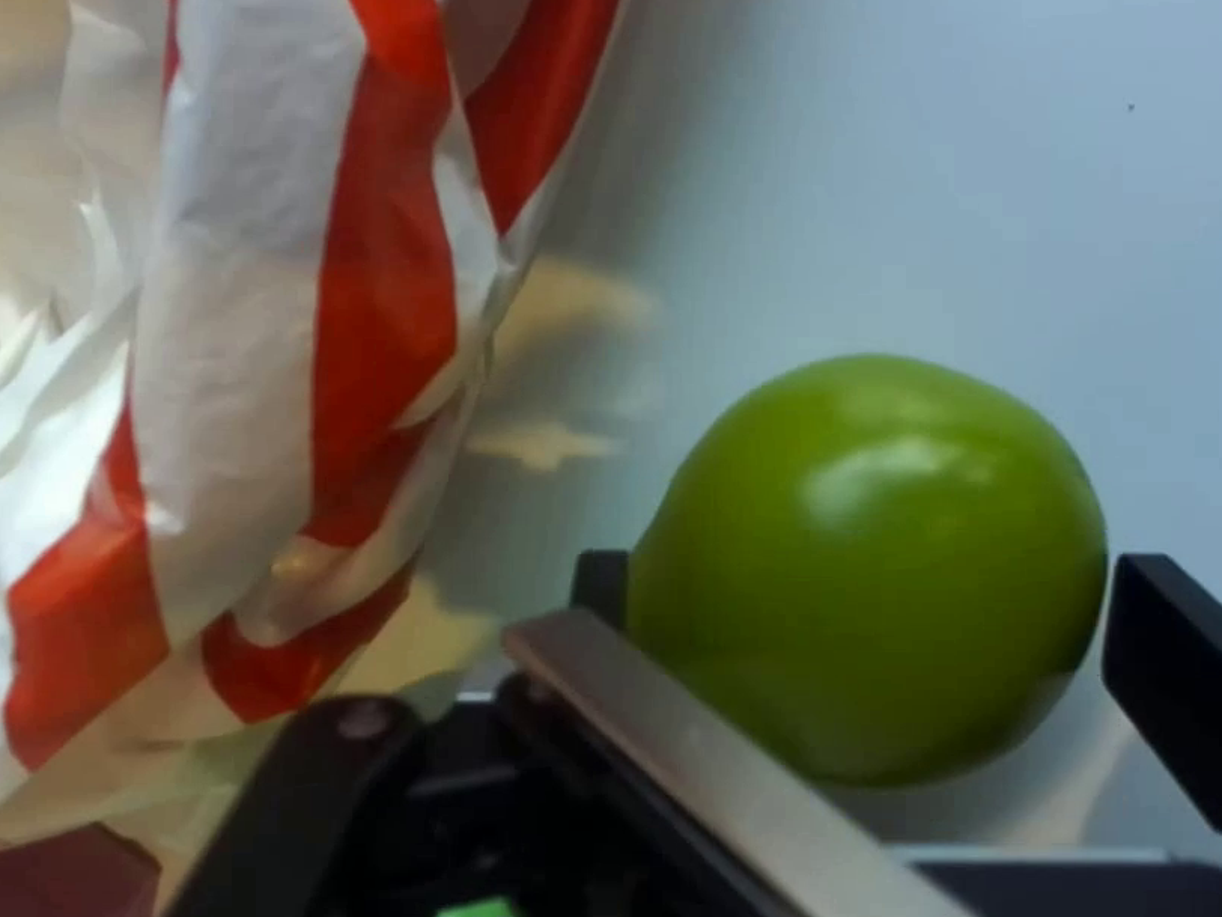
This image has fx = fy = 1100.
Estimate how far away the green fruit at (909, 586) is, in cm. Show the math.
Real size: about 6.3 cm
Edges: (711, 431), (1052, 698)
Size in pixels = sqrt((1052 - 711)^2 + (698 - 431)^2) = 433 px
Distance = focal length * real size / size in pixels = 1100 * 6.3 / 433 = 16.0 cm
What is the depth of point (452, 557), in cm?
22.0
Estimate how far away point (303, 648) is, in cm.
17.7
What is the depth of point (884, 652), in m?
0.154
